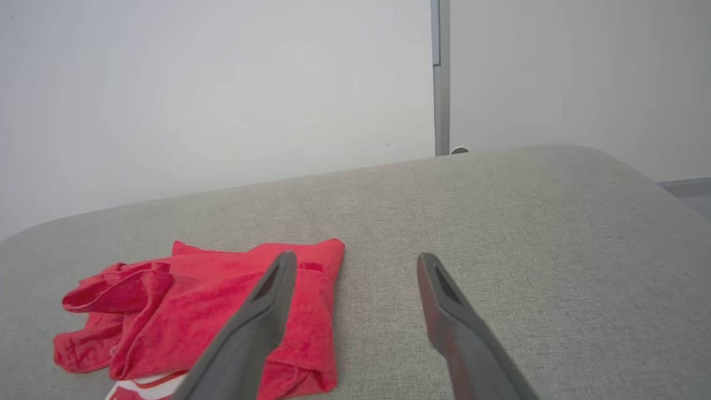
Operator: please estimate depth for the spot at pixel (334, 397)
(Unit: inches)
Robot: About 7.4 in from the camera.
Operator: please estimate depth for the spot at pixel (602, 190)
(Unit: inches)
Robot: About 13.3 in from the camera.
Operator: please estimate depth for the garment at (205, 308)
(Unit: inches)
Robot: About 7.6 in from the camera.
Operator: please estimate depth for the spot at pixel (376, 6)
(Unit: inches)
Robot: About 22.3 in from the camera.
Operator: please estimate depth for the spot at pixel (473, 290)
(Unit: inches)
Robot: About 9.4 in from the camera.
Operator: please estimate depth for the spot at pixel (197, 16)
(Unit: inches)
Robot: About 22.8 in from the camera.
